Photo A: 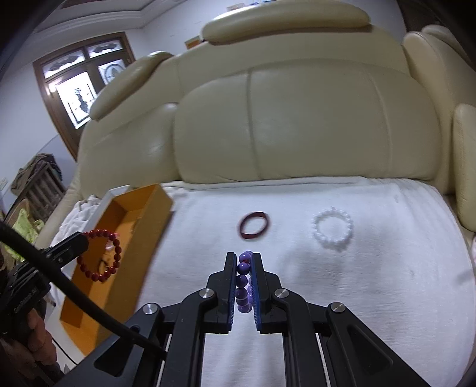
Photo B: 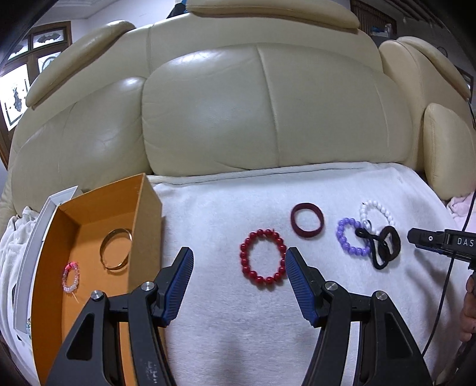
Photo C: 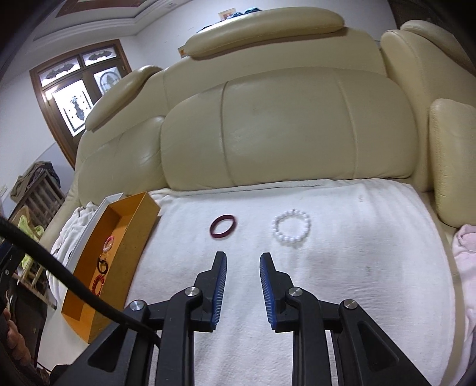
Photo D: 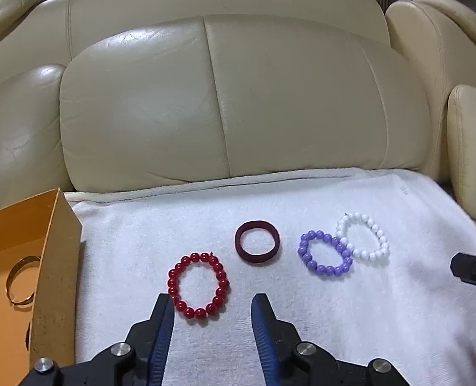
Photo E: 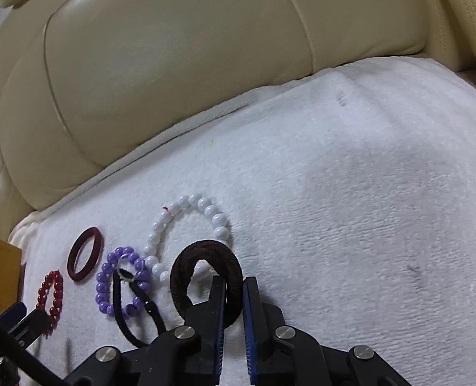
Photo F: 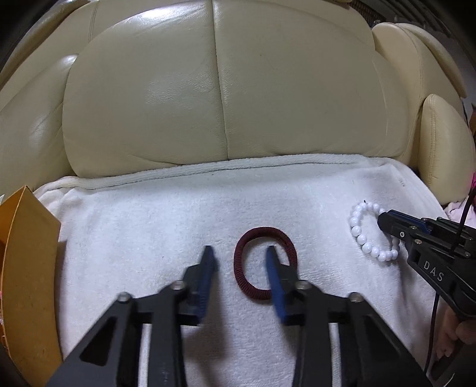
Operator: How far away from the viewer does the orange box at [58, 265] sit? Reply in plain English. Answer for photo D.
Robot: Around 7.1 inches.
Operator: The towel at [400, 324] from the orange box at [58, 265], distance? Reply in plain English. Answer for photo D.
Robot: About 12.4 inches, straight-line.
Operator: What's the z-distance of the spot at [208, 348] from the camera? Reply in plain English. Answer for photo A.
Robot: Maybe 6.9 inches.
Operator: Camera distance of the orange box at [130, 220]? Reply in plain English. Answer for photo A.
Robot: 16.1 inches from the camera.
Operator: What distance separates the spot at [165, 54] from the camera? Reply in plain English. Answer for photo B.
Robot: Looks like 12.4 inches.
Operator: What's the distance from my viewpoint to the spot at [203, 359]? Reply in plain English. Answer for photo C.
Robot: Close to 6.9 inches.
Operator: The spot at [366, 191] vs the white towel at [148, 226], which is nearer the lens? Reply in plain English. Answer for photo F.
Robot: Pretty sure it's the white towel at [148, 226].
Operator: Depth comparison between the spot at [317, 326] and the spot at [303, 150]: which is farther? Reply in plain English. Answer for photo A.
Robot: The farther one is the spot at [303, 150].
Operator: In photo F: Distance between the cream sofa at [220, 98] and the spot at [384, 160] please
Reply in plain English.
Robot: Roughly 11.5 inches.
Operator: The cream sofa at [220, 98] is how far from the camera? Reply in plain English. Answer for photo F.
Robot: Close to 6.2 inches.
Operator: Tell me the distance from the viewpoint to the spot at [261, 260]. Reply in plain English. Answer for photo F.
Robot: Maybe 4.9 inches.
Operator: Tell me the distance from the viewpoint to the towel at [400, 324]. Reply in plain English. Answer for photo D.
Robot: 7.2 inches, roughly.
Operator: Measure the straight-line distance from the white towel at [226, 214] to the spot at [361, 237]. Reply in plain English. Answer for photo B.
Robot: That's roughly 7.2 inches.
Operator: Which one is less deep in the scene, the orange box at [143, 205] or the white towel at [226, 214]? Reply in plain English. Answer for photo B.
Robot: The orange box is closer to the camera.
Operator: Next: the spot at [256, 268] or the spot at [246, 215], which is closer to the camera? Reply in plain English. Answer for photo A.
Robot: The spot at [256, 268], I think.
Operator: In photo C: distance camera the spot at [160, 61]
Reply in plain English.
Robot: I'd estimate 114.1 inches.
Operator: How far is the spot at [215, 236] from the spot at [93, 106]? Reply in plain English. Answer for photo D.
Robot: The distance is about 10.2 inches.
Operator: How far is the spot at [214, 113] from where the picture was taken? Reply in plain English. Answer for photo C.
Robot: I'd say 15.1 inches.
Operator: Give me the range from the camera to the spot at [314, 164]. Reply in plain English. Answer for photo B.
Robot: Close to 11.9 inches.
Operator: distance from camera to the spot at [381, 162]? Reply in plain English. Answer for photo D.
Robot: About 15.6 inches from the camera.
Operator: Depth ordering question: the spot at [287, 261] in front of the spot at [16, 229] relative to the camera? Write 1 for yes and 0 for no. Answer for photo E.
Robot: 1
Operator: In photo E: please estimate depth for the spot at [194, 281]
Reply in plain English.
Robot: Close to 5.8 inches.
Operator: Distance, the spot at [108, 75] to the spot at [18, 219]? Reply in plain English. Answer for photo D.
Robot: Estimated: 9.3 inches.
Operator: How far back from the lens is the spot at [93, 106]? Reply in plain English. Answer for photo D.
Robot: Depth: 12.5 inches.
